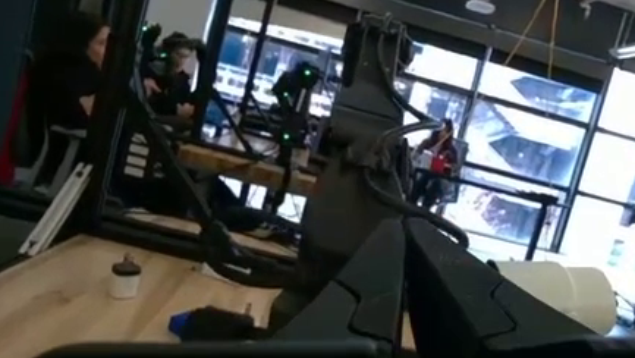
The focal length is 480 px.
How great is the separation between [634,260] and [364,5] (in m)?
3.159

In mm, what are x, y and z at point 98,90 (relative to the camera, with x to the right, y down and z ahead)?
(-317, -130, 729)

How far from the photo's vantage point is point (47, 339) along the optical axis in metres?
0.486

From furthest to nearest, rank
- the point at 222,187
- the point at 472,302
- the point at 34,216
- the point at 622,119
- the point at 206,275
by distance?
the point at 622,119 > the point at 222,187 > the point at 34,216 > the point at 206,275 > the point at 472,302

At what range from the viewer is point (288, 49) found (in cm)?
402.1

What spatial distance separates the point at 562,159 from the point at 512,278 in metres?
4.067

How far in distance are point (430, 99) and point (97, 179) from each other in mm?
3774

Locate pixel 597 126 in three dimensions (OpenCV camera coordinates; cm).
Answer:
(251.9, -46.6, 403.5)

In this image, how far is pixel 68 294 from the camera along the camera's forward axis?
57.7 centimetres

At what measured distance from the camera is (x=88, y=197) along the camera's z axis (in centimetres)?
74.7

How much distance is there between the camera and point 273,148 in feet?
6.848

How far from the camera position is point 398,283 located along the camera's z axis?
0.241 ft

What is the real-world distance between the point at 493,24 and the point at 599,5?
96.4 centimetres

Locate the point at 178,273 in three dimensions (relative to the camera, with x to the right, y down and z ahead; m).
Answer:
(-0.194, 0.133, 0.702)

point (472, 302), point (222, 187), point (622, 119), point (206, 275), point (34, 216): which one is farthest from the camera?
point (622, 119)

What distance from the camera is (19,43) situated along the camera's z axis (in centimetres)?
327.9

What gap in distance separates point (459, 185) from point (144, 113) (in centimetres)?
379.6

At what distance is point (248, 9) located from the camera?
3.644m

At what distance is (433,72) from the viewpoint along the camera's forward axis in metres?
4.177

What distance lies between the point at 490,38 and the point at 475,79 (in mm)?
384

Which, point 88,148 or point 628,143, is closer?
point 88,148

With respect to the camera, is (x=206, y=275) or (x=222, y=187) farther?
(x=222, y=187)

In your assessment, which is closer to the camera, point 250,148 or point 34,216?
point 34,216
